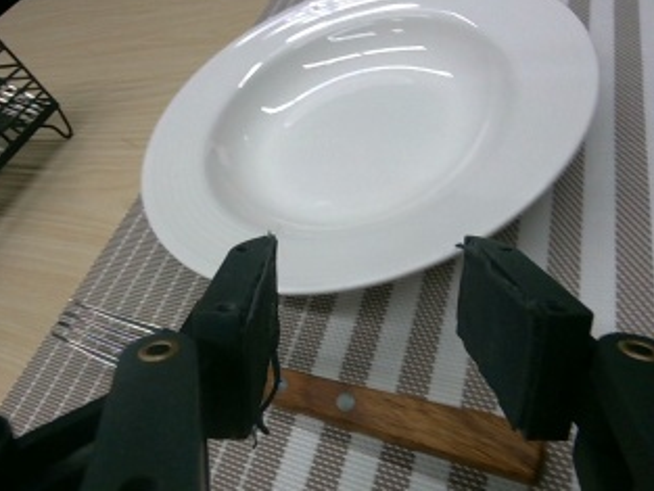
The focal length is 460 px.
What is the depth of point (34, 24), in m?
0.560
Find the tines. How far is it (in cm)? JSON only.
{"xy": [99, 335], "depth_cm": 22.2}
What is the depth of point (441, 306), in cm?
17.8
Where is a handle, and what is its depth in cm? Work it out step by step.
Pixel: (389, 414)
Edges: (405, 445), (419, 397)
Apparent span = √((419 - 405)² + (445 - 397)²) = 50 px
True span ≈ 1.6 cm
Depth = focal length · true span / apparent span = 460 · 1.6 / 50 = 14.7 cm
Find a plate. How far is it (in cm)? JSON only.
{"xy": [379, 126], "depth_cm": 24.0}
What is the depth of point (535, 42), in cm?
20.0
